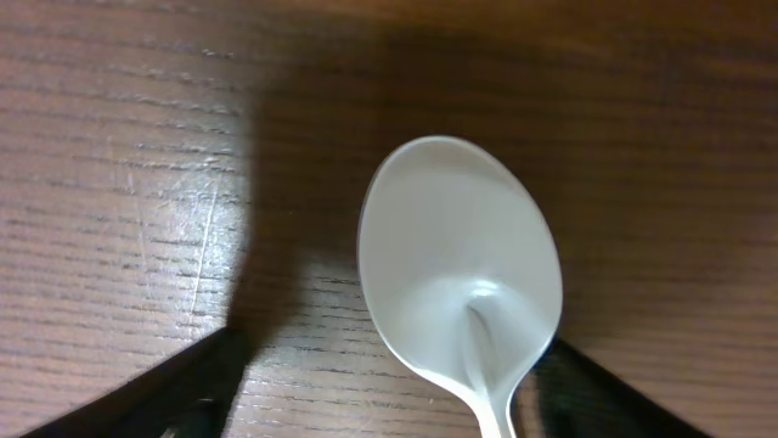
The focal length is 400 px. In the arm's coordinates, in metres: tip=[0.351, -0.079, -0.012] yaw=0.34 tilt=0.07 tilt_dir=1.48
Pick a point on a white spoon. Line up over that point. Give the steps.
White spoon: pixel (460, 275)
Where the gripper would land: (384, 353)
Offset right in the image ≈ 0.016 m
Offset up in the image ≈ 0.026 m
Image right, in the arm's axes = (cos(yaw), sin(yaw)) = (cos(0.34), sin(0.34)) = (0.943, 0.333)
Image up, in the arm's axes = (-sin(yaw), cos(yaw)) = (-0.333, 0.943)
Move = offset right × image right + offset up × image up = 0.016 × (0.943, 0.333) + 0.026 × (-0.333, 0.943) = (0.006, 0.030) m
Target = tip + move = (0.351, -0.079) + (0.006, 0.030) = (0.357, -0.049) m
Length of the move = √(0.006² + 0.030²) = 0.031 m
Lined up before moving (within 0.02 m)? 0.031 ≥ 0.02, so no
